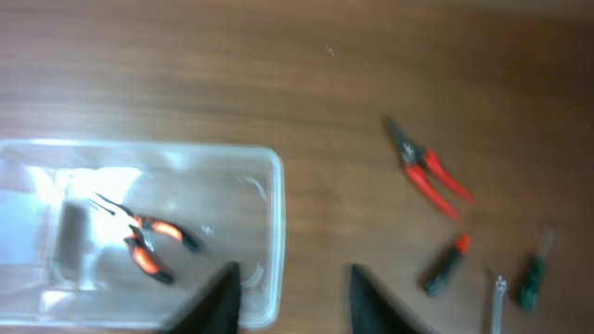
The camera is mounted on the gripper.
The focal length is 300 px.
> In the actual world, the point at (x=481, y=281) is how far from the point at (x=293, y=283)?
Approx. 261 millimeters.
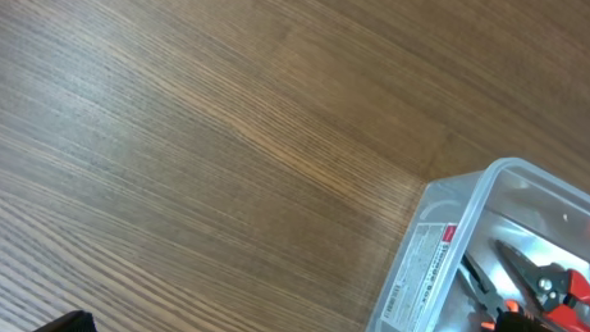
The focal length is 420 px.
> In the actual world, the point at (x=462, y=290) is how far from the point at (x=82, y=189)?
Approx. 319 millimeters.
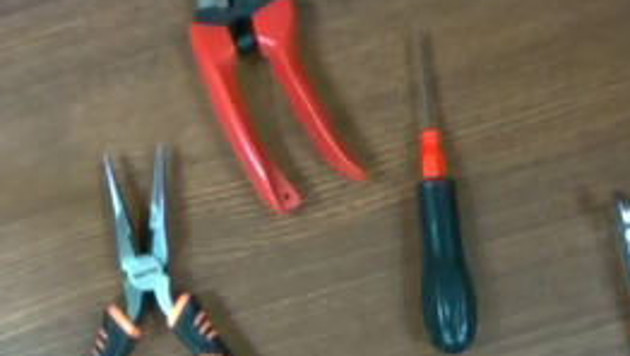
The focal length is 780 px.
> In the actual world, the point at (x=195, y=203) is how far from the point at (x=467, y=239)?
Approx. 126 millimeters.
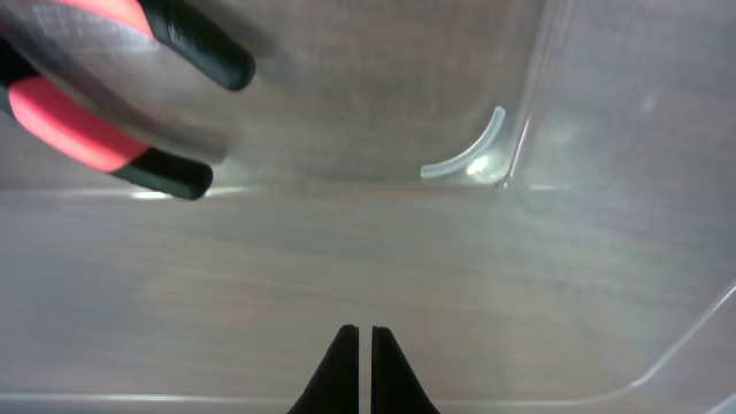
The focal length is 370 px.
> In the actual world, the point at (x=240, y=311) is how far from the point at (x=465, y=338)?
Approx. 133 millimeters.
